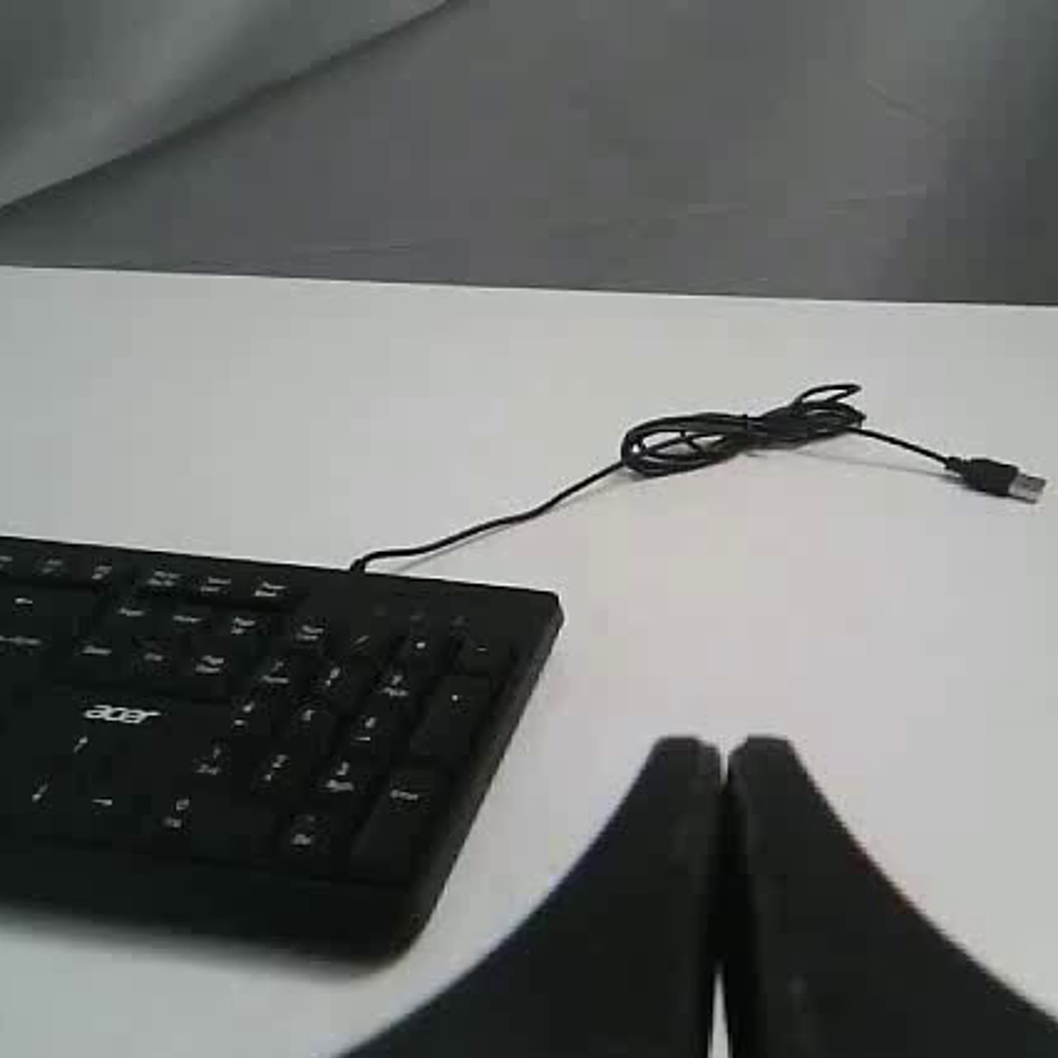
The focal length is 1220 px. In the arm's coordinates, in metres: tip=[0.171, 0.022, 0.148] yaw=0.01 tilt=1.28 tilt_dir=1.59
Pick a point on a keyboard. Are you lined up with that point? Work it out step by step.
Keyboard: at (219, 746)
Going straight down, the gripper lands: below the picture
Offset right in the picture ≈ -0.131 m
Offset up in the picture ≈ 0.156 m
Picture right, in the arm's axes = (cos(yaw), sin(yaw)) = (cos(0.01), sin(0.01)) = (1.000, 0.010)
Picture up, in the arm's axes = (-sin(yaw), cos(yaw)) = (-0.010, 1.000)
Move = offset right · picture right + offset up · picture up = -0.131 · (1.000, 0.010) + 0.156 · (-0.010, 1.000) = (-0.133, 0.155) m
Target = tip + move = (0.171, 0.022) + (-0.133, 0.155) = (0.038, 0.177) m
Length of the move = √((-0.133)² + 0.155²) = 0.204 m
Lined up (within 0.02 m)? 0.204 ≥ 0.02, so no
